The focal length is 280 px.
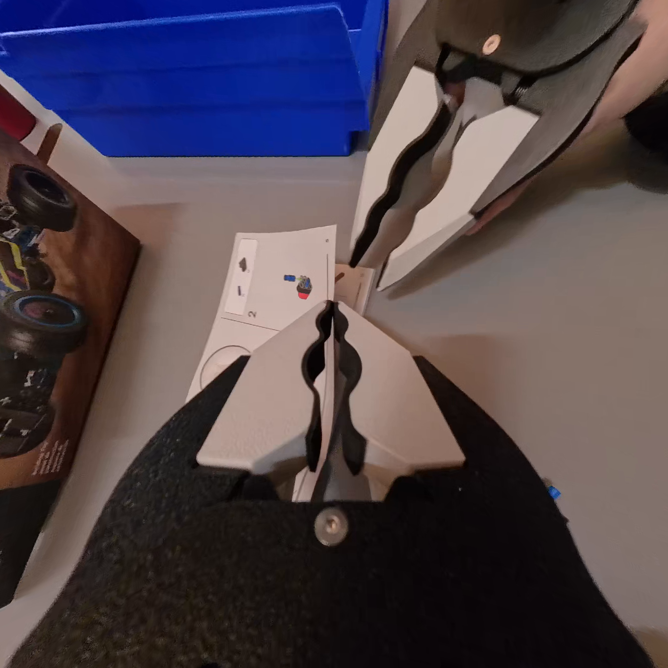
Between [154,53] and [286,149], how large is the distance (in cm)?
10.5

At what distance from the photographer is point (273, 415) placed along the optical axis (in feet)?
0.247

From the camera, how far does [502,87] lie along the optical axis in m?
0.119

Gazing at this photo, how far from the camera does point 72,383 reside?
192 mm

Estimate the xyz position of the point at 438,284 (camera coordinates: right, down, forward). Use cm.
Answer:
(7.6, -3.6, 20.4)

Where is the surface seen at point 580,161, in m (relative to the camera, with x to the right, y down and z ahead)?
(0.195, -0.136, 0.221)

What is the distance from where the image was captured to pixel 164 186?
27.3 centimetres

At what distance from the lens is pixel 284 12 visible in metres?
0.161

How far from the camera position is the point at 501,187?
0.124 meters

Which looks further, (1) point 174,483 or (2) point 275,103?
(2) point 275,103

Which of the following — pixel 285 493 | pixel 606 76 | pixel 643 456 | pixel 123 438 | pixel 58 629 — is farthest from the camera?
pixel 123 438

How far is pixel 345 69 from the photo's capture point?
0.186m

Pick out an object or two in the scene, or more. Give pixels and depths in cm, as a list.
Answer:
- lego set box (54,325): 18.0 cm
- blue bin (201,79): 20.6 cm

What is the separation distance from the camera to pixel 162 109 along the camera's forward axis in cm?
23.5

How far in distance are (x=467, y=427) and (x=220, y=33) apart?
0.259m

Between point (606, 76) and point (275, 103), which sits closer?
point (606, 76)

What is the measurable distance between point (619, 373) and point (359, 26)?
16.07 inches

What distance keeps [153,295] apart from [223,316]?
0.068 meters
